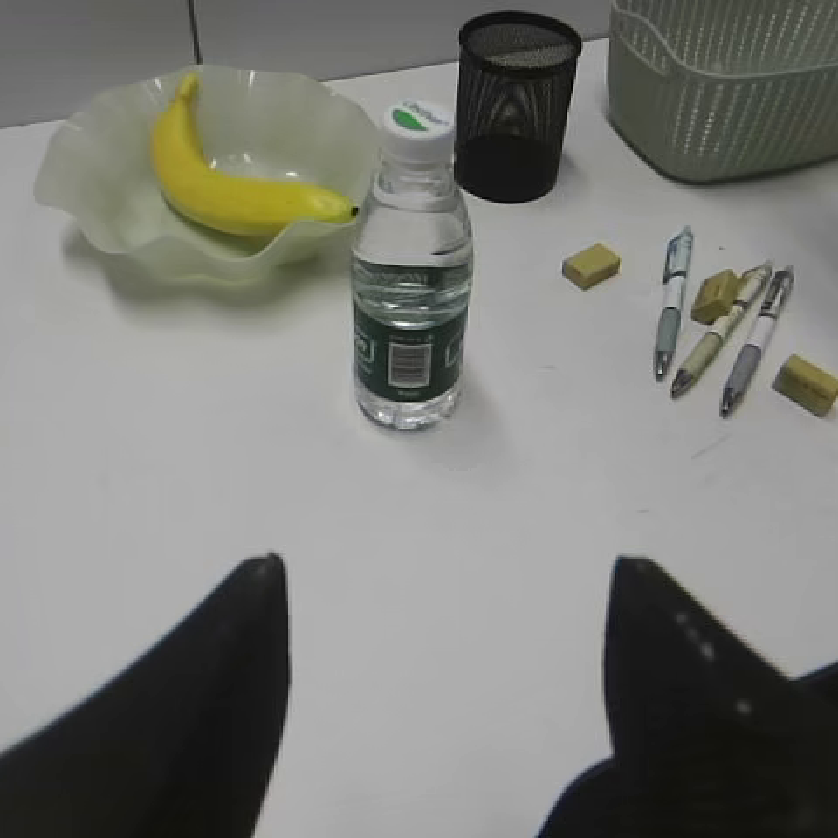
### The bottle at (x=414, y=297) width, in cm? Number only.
5.5

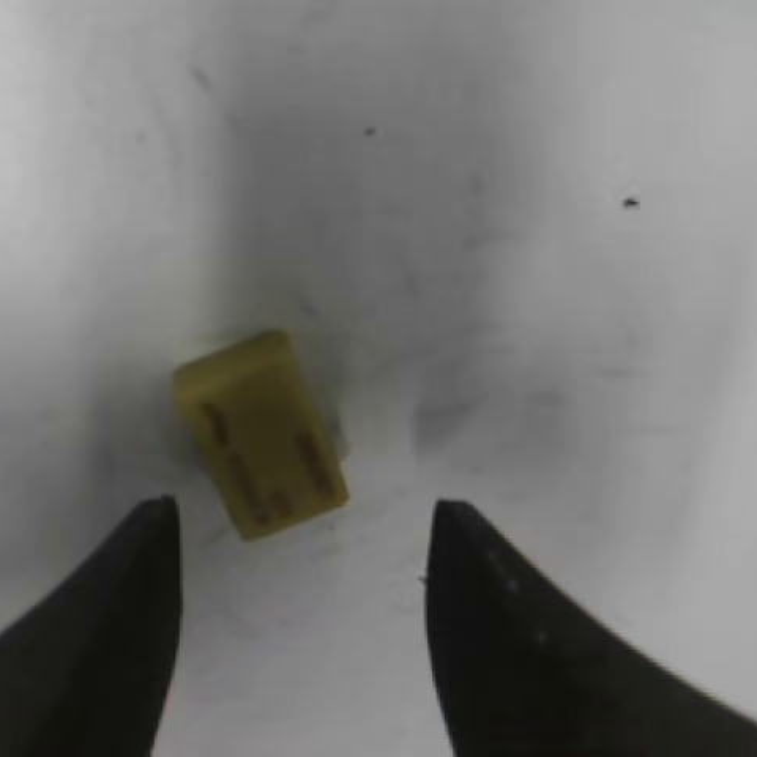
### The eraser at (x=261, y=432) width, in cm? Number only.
2.3

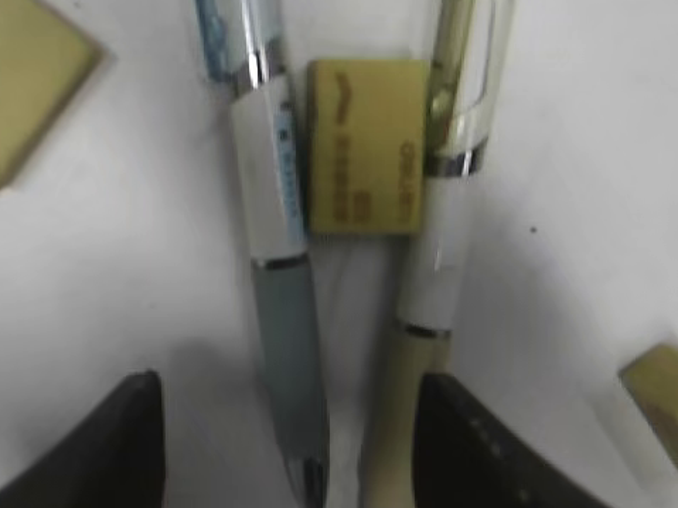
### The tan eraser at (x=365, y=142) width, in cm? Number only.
2.3

